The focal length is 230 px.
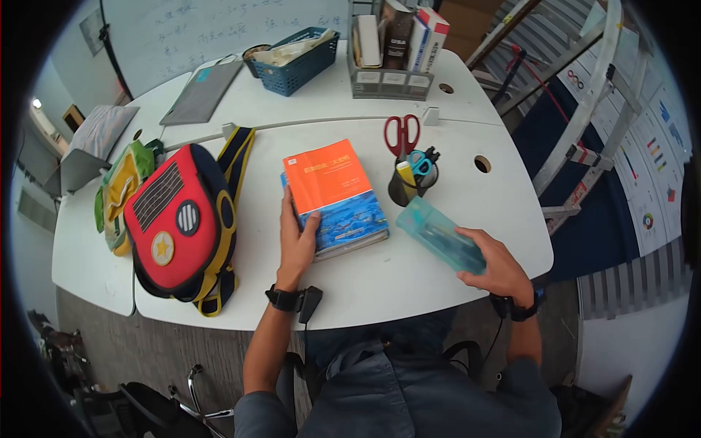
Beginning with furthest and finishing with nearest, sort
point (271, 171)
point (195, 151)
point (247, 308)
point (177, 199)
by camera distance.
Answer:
point (271, 171) > point (247, 308) > point (195, 151) > point (177, 199)

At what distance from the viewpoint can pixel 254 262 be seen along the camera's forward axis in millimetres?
435

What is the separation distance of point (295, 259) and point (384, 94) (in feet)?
1.71

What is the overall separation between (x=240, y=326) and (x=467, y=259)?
48.7 centimetres

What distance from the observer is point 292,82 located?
55.2 centimetres

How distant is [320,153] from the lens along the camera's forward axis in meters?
0.45

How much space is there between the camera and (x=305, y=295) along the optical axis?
1.199ft

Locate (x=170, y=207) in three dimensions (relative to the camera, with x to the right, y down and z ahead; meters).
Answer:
(-0.344, -0.012, 0.311)

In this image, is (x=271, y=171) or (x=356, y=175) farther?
(x=271, y=171)

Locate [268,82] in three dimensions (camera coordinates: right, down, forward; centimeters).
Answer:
(-26.4, -39.6, 55.7)

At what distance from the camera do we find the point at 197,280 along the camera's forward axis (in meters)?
0.30

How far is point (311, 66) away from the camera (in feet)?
1.87

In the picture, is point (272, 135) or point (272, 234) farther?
point (272, 135)

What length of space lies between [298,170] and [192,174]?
21.0cm

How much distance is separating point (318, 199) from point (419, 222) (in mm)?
191

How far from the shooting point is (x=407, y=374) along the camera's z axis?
33.9 cm

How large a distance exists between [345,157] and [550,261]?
625 mm

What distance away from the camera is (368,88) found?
1.887ft

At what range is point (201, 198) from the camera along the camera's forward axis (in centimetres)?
31.3

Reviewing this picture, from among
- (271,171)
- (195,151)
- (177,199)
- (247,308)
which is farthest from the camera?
(271,171)

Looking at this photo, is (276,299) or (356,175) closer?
(276,299)

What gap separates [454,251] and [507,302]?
146 mm

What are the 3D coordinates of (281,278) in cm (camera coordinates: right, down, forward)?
(-12.8, 10.9, 35.9)
